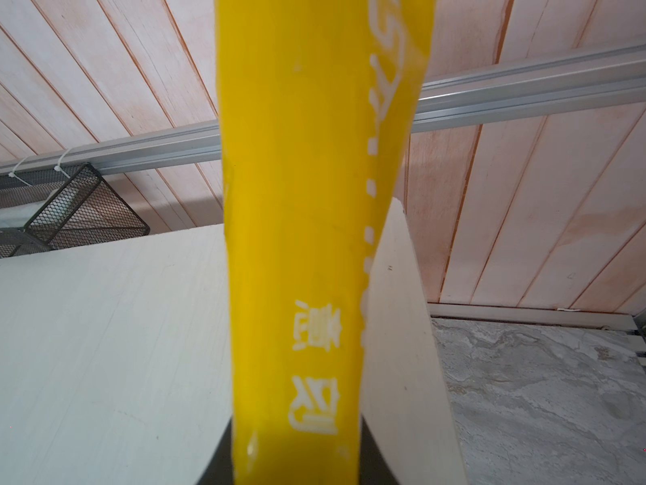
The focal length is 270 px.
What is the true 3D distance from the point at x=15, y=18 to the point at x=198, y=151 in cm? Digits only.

22.9

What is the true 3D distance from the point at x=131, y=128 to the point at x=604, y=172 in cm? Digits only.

54.5

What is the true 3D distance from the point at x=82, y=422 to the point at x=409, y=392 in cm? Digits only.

20.2

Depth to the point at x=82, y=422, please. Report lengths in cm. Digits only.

15.8

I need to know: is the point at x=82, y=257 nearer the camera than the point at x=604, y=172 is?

yes

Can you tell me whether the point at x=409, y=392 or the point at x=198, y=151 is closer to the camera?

point at x=409, y=392

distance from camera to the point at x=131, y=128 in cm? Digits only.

33.5

